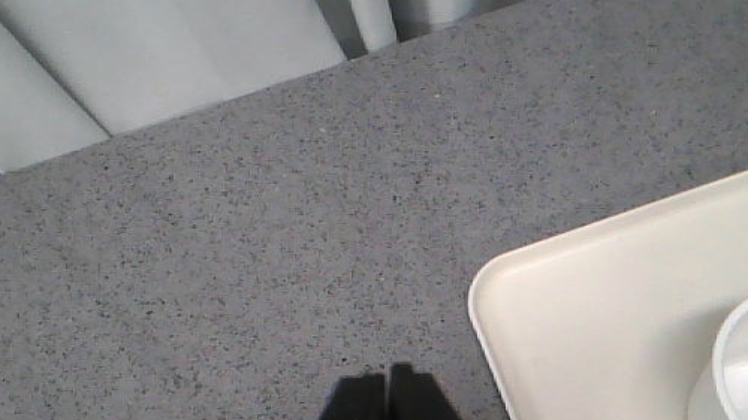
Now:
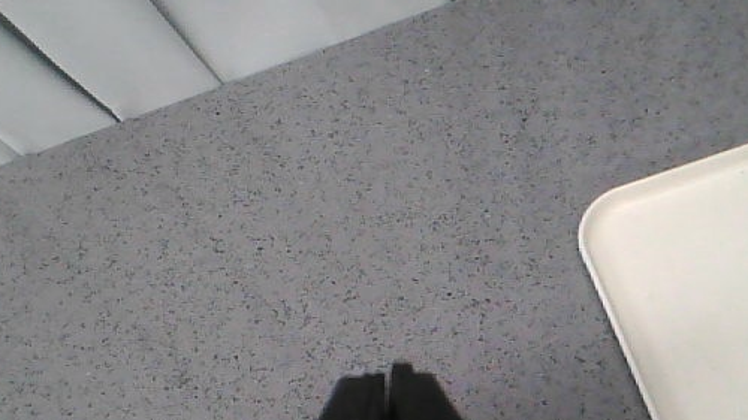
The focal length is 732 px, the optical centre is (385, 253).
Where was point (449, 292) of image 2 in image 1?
[344, 357]
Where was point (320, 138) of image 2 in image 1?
[214, 196]
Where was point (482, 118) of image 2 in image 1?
[376, 180]
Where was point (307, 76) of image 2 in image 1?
[201, 132]
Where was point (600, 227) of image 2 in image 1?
[489, 293]
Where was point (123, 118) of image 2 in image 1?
[3, 171]
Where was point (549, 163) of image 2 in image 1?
[441, 227]
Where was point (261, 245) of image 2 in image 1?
[149, 309]
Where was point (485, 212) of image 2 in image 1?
[379, 276]
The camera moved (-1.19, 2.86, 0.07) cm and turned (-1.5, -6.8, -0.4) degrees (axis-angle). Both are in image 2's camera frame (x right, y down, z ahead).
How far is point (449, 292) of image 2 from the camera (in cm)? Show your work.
In image 1: (344, 357)
Lens distortion: small
Without the rotation = (344, 357) rotated by (1.5, 6.8, 0.4) degrees = (430, 338)
Shift in y = 338 - 292 = 46 px
Pixels from centre = 338 - 253 = 85 px
Depth = (focal length * move down - pixels from centre * move ahead) / shift = (732 * 2.86 - 85 * 0.07) / 46 = (2093.52 - 5.95) / 46 = 2087.57 / 46 = 45.4 cm
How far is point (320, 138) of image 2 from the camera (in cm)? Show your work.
In image 1: (214, 196)
Lens distortion: small
Without the rotation = (214, 196) rotated by (1.5, 6.8, 0.4) degrees = (304, 177)
Shift in y = 177 - 138 = 39 px
Pixels from centre = 177 - 253 = -76 px
Depth = (focal length * move down - pixels from centre * move ahead) / shift = (732 * 2.86 - (-76) * 0.07) / 39 = (2093.52 - (-5.32)) / 39 = 2098.84 / 39 = 53.8 cm
